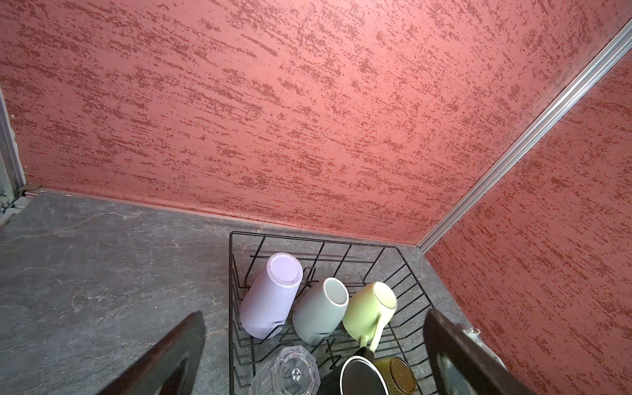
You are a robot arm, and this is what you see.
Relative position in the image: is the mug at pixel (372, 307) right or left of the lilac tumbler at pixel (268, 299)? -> right
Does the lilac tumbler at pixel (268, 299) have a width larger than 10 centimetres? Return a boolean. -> false
